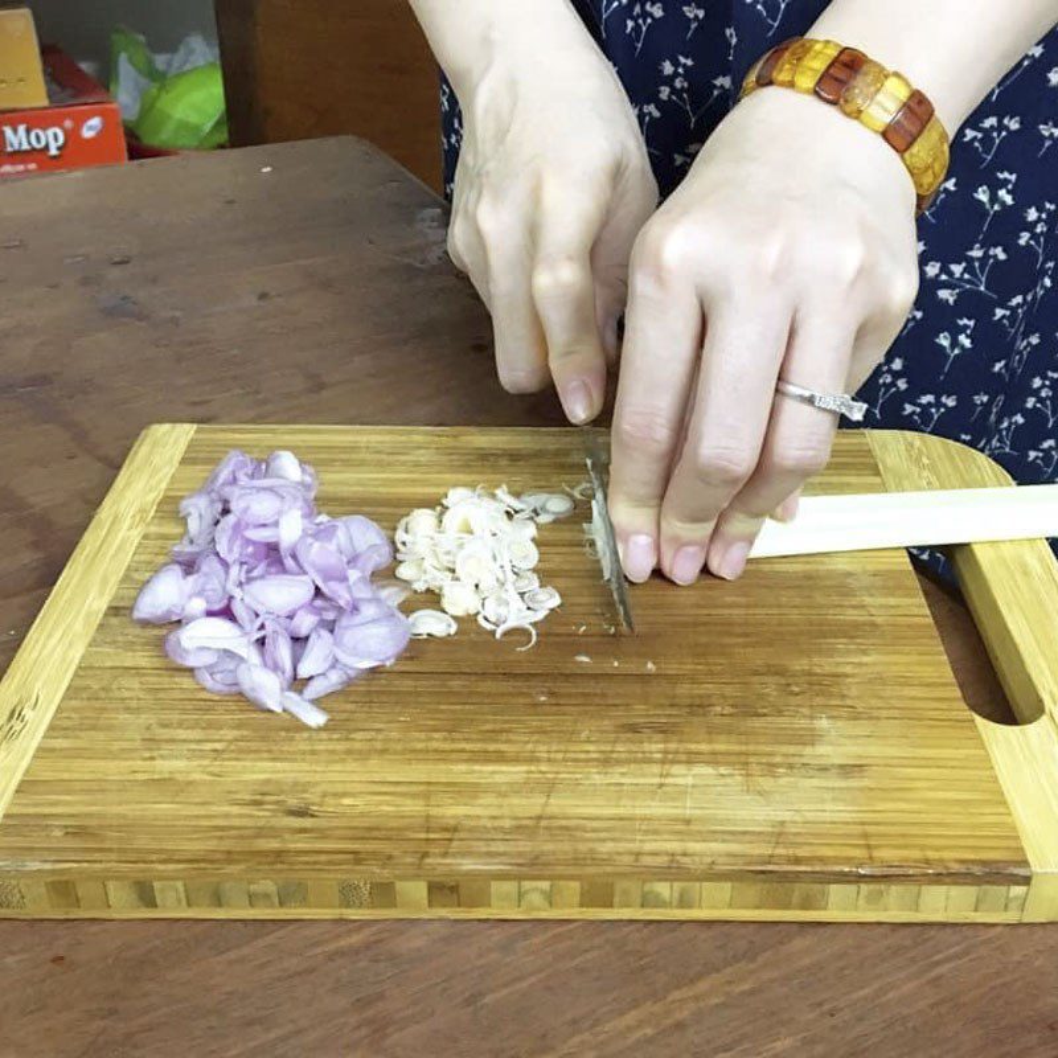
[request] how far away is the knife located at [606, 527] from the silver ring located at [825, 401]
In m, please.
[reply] 0.100 m
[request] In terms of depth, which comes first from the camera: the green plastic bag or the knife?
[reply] the knife
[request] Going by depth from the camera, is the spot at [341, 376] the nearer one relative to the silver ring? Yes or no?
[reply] no
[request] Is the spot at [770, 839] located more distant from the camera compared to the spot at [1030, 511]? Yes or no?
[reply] no
